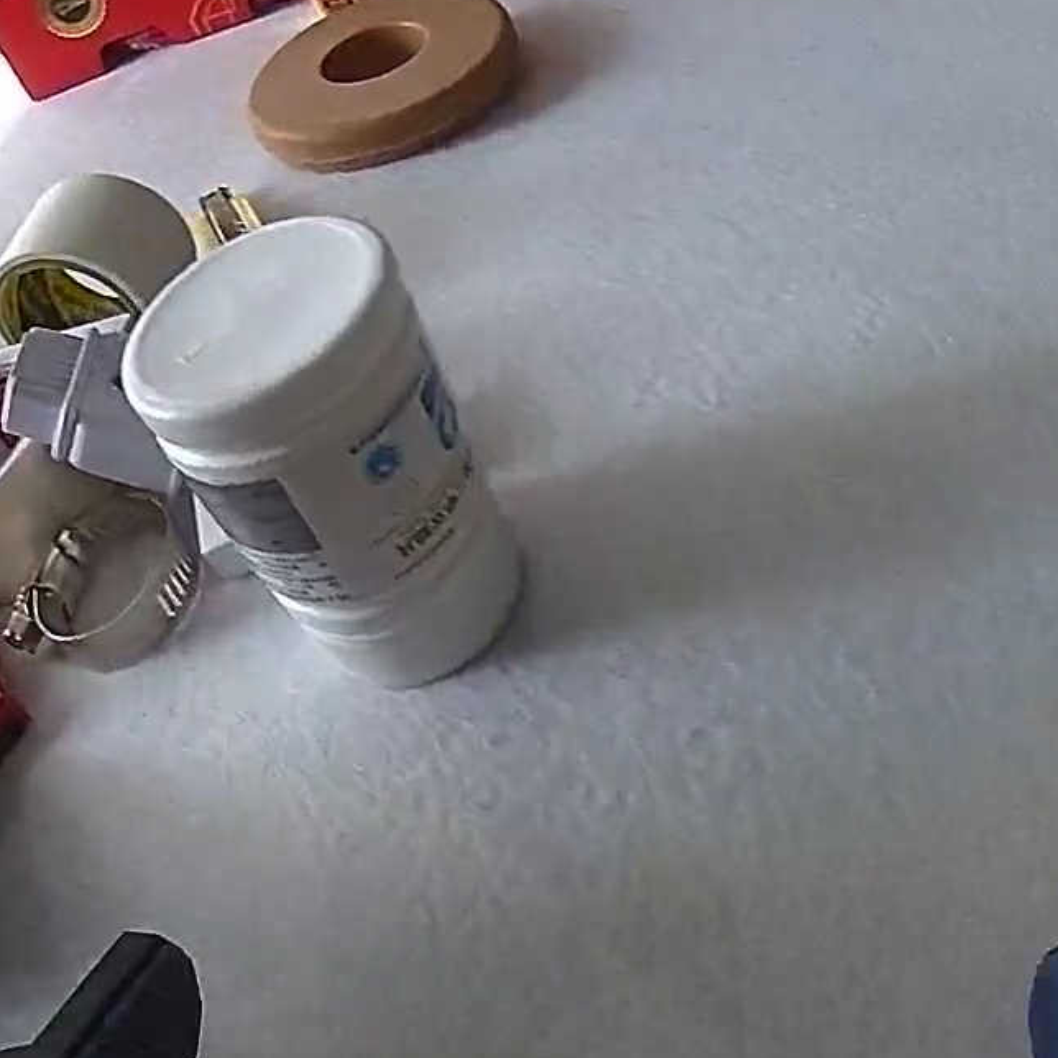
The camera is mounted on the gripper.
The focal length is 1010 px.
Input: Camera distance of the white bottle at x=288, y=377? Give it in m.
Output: Approximately 0.110 m.
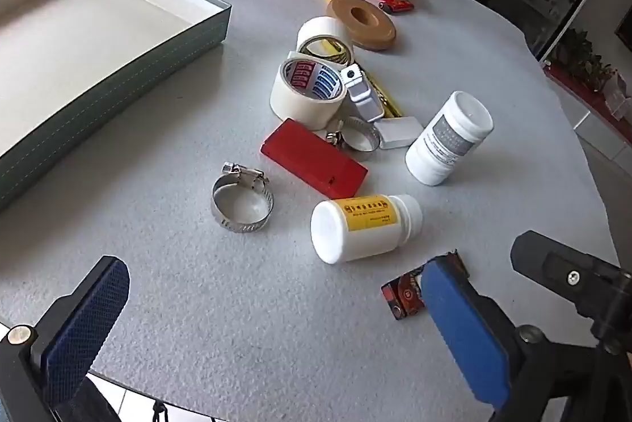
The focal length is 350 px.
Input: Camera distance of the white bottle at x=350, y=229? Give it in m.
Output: Approximately 0.172 m.
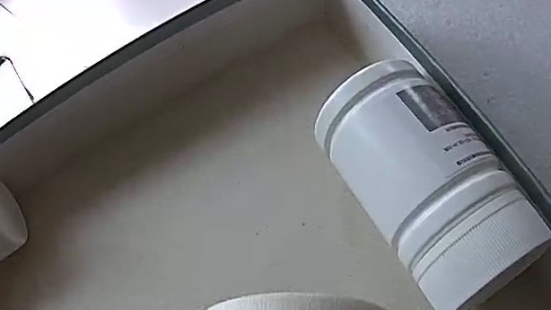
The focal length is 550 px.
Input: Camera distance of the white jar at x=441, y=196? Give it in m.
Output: Approximately 0.136 m.
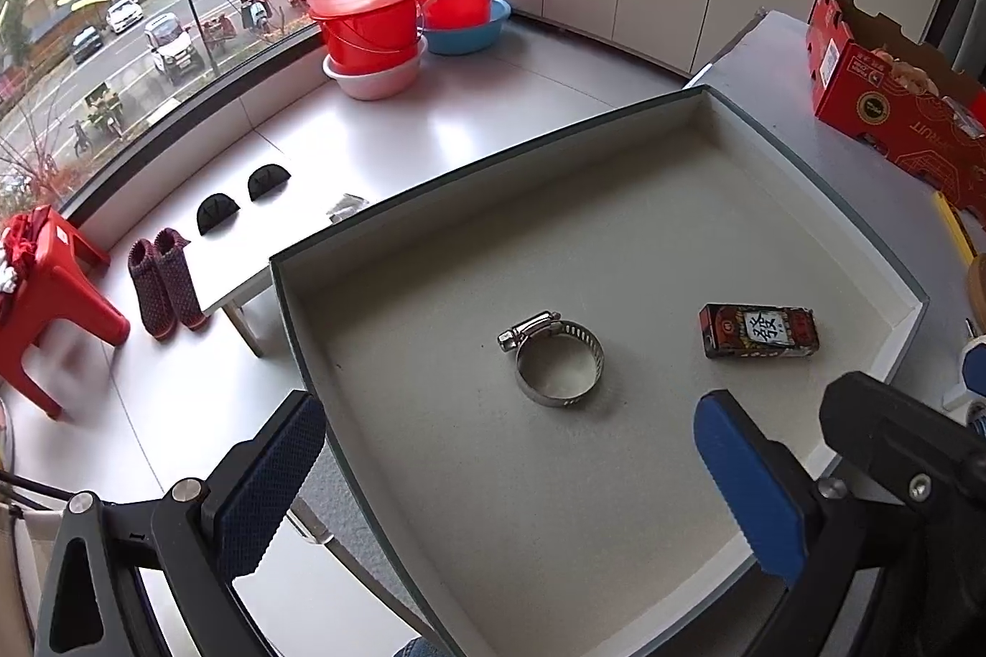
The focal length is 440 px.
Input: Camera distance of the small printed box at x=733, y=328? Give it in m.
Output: Approximately 0.182 m.
